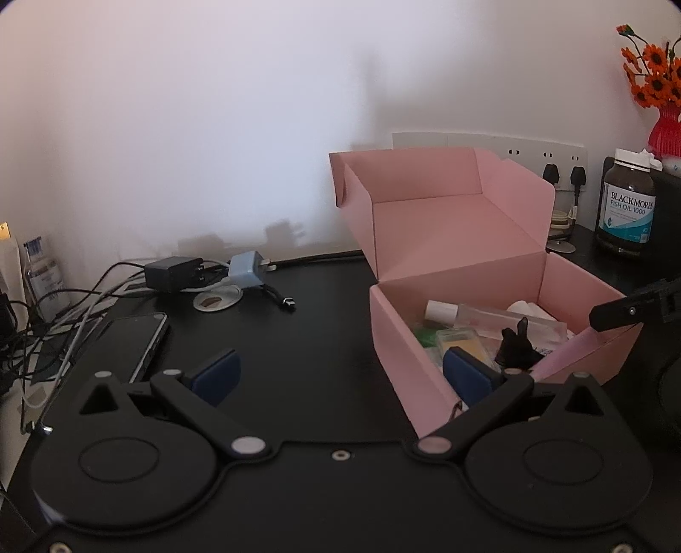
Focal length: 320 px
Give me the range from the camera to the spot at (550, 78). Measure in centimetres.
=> 39 cm
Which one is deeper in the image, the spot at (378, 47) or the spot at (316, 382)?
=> the spot at (378, 47)
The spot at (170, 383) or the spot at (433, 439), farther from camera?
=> the spot at (170, 383)
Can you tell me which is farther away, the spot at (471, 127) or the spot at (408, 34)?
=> the spot at (471, 127)
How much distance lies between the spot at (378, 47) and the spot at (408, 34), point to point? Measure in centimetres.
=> 5 cm
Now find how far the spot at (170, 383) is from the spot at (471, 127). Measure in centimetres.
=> 49 cm
